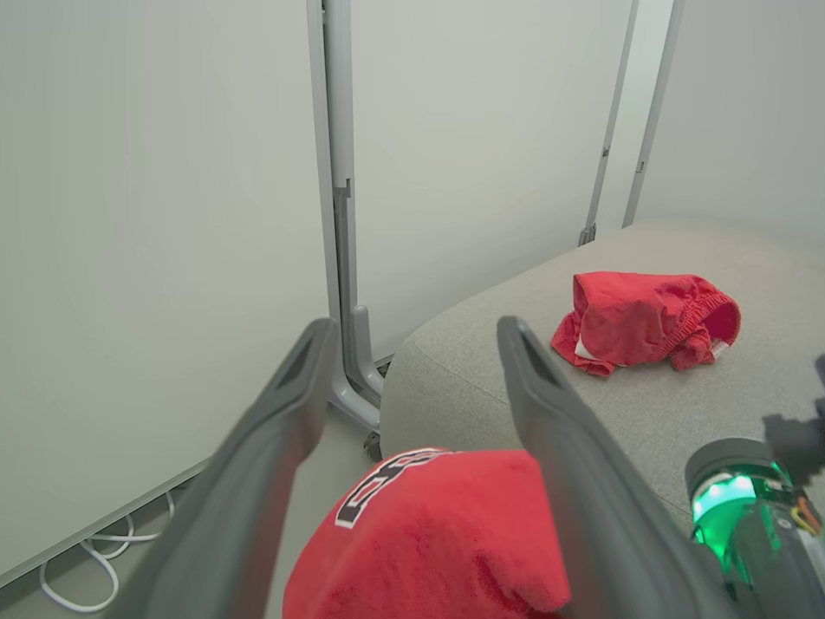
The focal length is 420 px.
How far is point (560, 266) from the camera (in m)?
0.803
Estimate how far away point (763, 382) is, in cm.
47.2
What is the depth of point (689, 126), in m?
1.259
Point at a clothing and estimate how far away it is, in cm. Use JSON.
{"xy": [642, 319], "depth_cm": 44.8}
